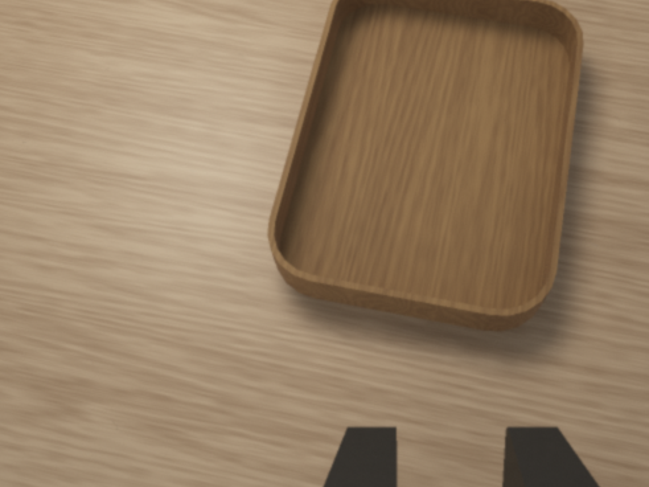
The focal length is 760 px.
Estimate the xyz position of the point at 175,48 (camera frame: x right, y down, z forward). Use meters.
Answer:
(-0.072, -0.094, 0.376)

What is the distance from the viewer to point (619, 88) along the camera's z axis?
34.9 cm

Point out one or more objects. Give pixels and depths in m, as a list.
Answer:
- tray (431,154): 0.339 m

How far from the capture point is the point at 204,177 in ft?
1.134

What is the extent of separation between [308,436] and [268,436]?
1.5 centimetres

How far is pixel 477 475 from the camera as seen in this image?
285mm

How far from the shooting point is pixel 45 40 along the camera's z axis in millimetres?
383

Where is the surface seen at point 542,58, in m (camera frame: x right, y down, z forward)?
(0.103, -0.087, 0.355)

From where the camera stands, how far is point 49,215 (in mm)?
344

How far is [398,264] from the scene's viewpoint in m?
0.319

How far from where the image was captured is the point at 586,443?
28.7 centimetres

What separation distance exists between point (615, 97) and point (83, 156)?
24.5cm

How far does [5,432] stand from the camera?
0.306m
